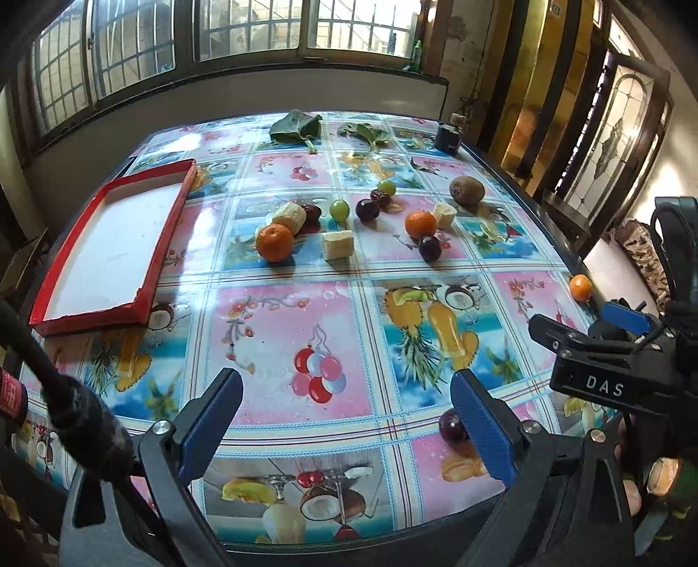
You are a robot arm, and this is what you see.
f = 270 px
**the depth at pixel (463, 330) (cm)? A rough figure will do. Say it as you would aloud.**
Twenty-three centimetres.

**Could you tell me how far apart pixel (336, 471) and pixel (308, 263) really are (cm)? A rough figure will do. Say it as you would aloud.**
Nineteen centimetres.

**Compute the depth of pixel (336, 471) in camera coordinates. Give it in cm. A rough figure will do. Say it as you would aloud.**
Fifteen centimetres.

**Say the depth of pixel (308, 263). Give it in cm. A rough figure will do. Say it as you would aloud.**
Twenty-six centimetres.

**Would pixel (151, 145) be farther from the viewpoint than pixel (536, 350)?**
Yes.

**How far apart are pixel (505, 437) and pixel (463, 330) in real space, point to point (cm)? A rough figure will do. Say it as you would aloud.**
Seventeen centimetres.

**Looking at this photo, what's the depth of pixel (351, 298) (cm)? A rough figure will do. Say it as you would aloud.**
Twenty-four centimetres.

